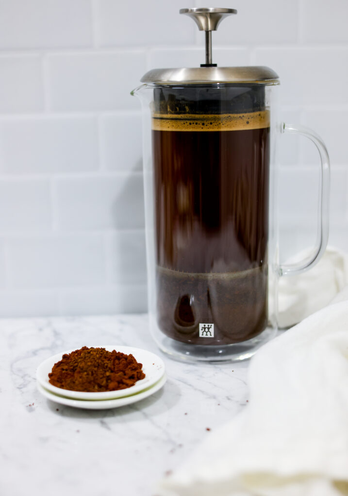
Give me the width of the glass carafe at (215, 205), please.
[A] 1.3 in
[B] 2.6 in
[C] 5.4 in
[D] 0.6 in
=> [C] 5.4 in
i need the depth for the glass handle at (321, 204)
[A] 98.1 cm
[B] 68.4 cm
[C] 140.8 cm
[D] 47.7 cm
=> [B] 68.4 cm
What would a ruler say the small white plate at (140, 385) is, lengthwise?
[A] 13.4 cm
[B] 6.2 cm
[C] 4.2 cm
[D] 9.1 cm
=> [D] 9.1 cm
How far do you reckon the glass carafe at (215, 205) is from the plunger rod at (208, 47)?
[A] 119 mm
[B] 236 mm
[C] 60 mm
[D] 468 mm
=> [A] 119 mm
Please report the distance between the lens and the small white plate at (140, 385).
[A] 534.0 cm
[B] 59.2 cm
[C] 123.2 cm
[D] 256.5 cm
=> [B] 59.2 cm
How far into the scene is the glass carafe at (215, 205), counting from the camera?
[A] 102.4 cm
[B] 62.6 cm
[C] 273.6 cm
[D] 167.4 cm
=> [B] 62.6 cm
